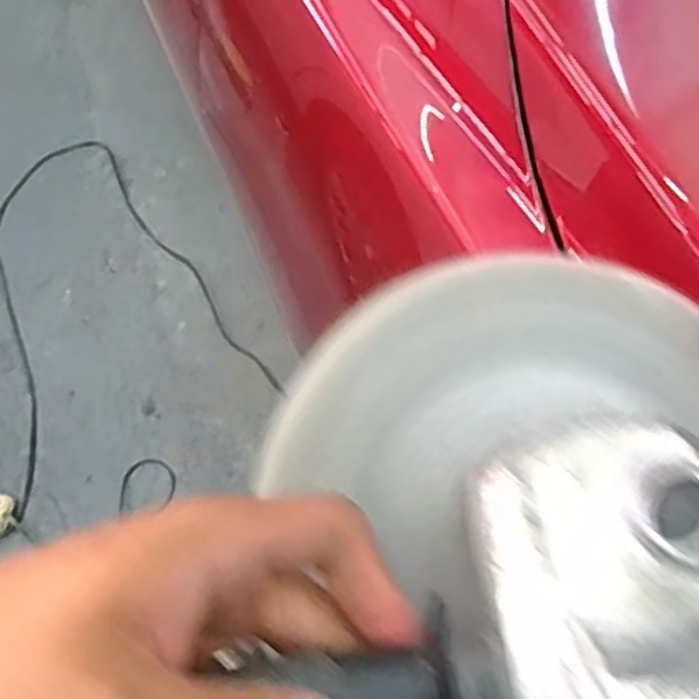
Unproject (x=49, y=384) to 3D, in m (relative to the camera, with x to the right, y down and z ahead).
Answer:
(-0.530, 0.051, 1.427)

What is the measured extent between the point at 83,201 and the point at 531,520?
140.7 cm

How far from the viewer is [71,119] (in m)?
1.50

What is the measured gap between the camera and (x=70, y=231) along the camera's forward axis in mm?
1490

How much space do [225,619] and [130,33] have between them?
1503 mm

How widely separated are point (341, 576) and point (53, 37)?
1.61 meters

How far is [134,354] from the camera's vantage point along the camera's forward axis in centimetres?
143.2

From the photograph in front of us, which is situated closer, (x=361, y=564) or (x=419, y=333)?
(x=361, y=564)

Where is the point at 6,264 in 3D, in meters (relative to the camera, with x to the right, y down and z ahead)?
(-0.642, -0.169, 1.482)

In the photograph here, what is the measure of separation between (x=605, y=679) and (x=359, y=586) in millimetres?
73

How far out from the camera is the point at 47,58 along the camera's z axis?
154.0 centimetres

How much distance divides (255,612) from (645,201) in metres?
0.28

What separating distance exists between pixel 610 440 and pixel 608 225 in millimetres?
182

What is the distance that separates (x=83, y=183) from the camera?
4.888 ft

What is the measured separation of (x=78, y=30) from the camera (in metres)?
1.56

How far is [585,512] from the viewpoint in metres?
0.24

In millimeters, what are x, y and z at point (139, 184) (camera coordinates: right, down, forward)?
(-400, -321, 1481)

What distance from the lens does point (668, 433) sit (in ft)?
0.83

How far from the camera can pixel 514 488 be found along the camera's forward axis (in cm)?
24.9
